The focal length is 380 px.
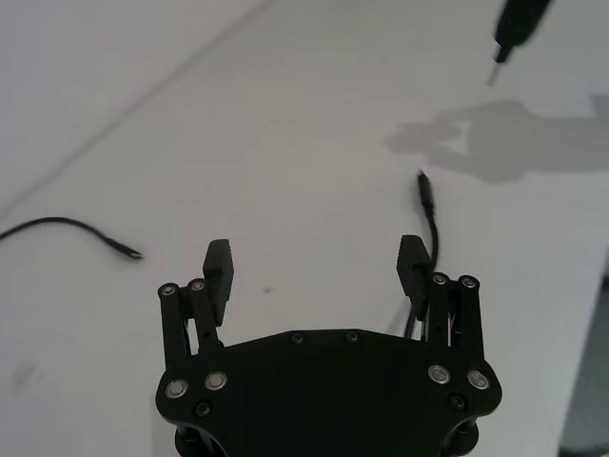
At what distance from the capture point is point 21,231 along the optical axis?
36.8 centimetres

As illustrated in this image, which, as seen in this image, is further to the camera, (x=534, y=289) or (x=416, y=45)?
(x=416, y=45)

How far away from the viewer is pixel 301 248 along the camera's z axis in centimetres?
28.8

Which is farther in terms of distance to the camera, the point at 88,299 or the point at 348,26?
the point at 348,26

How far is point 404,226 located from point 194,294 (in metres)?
0.178

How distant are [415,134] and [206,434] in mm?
303

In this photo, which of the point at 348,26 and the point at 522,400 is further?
the point at 348,26

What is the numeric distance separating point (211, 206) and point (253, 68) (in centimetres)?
24.6

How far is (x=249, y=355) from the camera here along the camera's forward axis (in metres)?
0.107

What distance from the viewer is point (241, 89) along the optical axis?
1.529ft

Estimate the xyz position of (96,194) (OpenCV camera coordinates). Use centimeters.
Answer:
(-21.4, -3.7, 38.4)

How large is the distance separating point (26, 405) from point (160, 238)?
5.95 inches

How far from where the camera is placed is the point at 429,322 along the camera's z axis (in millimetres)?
130

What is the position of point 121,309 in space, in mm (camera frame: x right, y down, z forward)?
(-144, 63, 295)

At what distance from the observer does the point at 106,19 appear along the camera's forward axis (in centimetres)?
42.4

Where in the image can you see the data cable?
(435, 233)

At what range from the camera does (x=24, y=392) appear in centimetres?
26.5

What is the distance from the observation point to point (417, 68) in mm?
400
